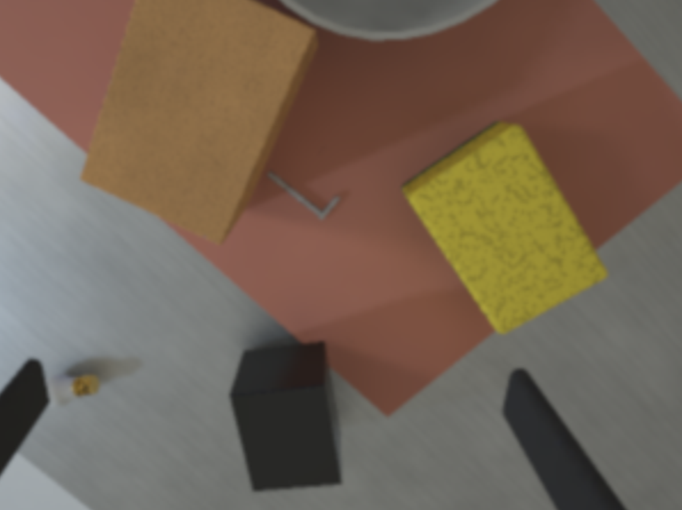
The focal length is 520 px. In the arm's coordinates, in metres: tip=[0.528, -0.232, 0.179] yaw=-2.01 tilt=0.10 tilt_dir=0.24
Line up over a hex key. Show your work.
Hex key: pixel (303, 200)
Going straight down, the gripper lands at: (308, 188)
Offset right in the picture ≈ -0.002 m
Offset up in the picture ≈ -0.007 m
Picture right, in the arm's axes = (cos(yaw), sin(yaw)) = (cos(-2.01), sin(-2.01)) = (-0.425, -0.905)
Picture up, in the arm's axes = (-sin(yaw), cos(yaw)) = (0.905, -0.425)
Move = offset right × picture right + offset up × picture up = -0.002 × (-0.425, -0.905) + (-0.007) × (0.905, -0.425) = (-0.005, 0.005) m
Goal = tip + move = (0.528, -0.232) + (-0.005, 0.005) = (0.523, -0.227) m
Length of the move = √((-0.005)² + 0.005²) = 0.007 m
Lined up to begin with (within 0.02 m)? 0.007 < 0.02, so yes
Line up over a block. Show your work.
Block: pixel (287, 417)
Going straight down, the gripper lands at: (308, 188)
Offset right in the picture ≈ -0.007 m
Offset up in the picture ≈ -0.126 m
Picture right, in the arm's axes = (cos(yaw), sin(yaw)) = (cos(-2.01), sin(-2.01)) = (-0.425, -0.905)
Picture up, in the arm's axes = (-sin(yaw), cos(yaw)) = (0.905, -0.425)
Move = offset right × picture right + offset up × picture up = -0.007 × (-0.425, -0.905) + (-0.126) × (0.905, -0.425) = (-0.111, 0.060) m
Goal = tip + move = (0.528, -0.232) + (-0.111, 0.060) = (0.417, -0.172) m
Length of the move = √((-0.111)² + 0.060²) = 0.126 m
Lined up to begin with (within 0.02 m)? 0.126 ≥ 0.02, so no
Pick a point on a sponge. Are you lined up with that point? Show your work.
Sponge: pixel (504, 227)
Going straight down, the gripper lands at: (308, 188)
Offset right in the picture ≈ 0.108 m
Offset up in the picture ≈ -0.012 m
Picture right, in the arm's axes = (cos(yaw), sin(yaw)) = (cos(-2.01), sin(-2.01)) = (-0.425, -0.905)
Picture up, in the arm's axes = (-sin(yaw), cos(yaw)) = (0.905, -0.425)
Move = offset right × picture right + offset up × picture up = 0.108 × (-0.425, -0.905) + (-0.012) × (0.905, -0.425) = (-0.057, -0.093) m
Goal = tip + move = (0.528, -0.232) + (-0.057, -0.093) = (0.471, -0.325) m
Length of the move = √((-0.057)² + (-0.093)²) = 0.109 m
Lined up (within 0.02 m)? 0.109 ≥ 0.02, so no
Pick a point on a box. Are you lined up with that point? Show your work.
Box: pixel (195, 99)
Going straight down, the gripper lands at: (308, 188)
Offset right in the picture ≈ -0.049 m
Offset up in the picture ≈ 0.053 m
Picture right, in the arm's axes = (cos(yaw), sin(yaw)) = (cos(-2.01), sin(-2.01)) = (-0.425, -0.905)
Picture up, in the arm's axes = (-sin(yaw), cos(yaw)) = (0.905, -0.425)
Move = offset right × picture right + offset up × picture up = -0.049 × (-0.425, -0.905) + 0.053 × (0.905, -0.425) = (0.069, 0.022) m
Goal = tip + move = (0.528, -0.232) + (0.069, 0.022) = (0.597, -0.210) m
Length of the move = √(0.069² + 0.022²) = 0.072 m
Lined up (within 0.02 m)? 0.072 ≥ 0.02, so no
